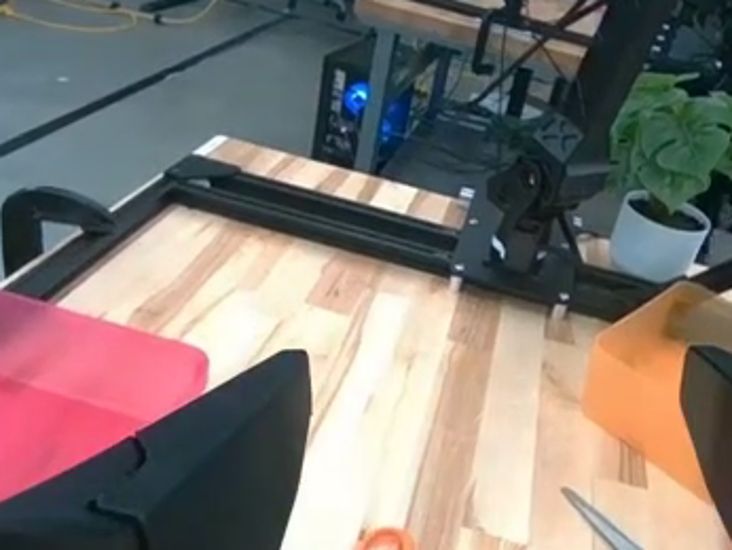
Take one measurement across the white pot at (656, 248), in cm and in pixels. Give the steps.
Physical size ≈ 9.1 cm
Edges: (614, 224), (697, 252)
Size in pixels = √((697 - 614)² + (252 - 224)²) = 88 px
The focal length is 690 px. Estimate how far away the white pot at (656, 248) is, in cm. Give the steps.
Depth = focal length · physical size / size in pixels = 690 · 9.1 / 88 = 71.4 cm
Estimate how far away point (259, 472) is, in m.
0.08
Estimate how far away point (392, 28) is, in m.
1.92
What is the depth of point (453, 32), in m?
1.86
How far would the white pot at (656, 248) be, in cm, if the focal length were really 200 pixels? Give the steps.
Depth = focal length · physical size / size in pixels = 200 · 9.1 / 88 = 20.7 cm
